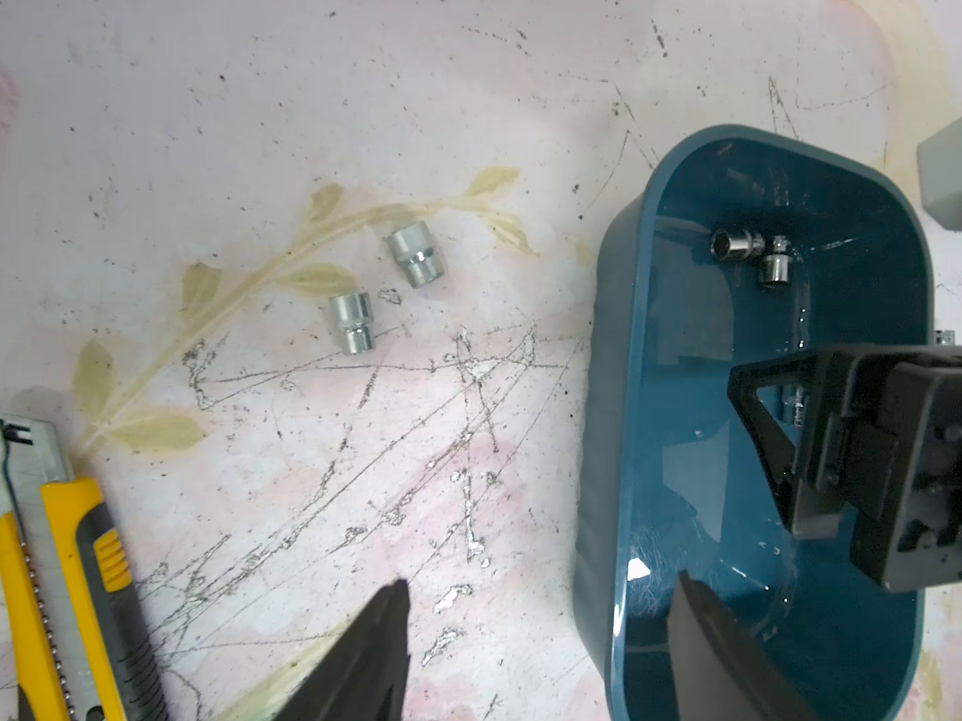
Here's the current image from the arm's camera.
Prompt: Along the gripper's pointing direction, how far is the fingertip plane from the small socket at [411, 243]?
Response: About 12.8 centimetres along the axis.

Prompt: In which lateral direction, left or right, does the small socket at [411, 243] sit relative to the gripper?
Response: Should be left.

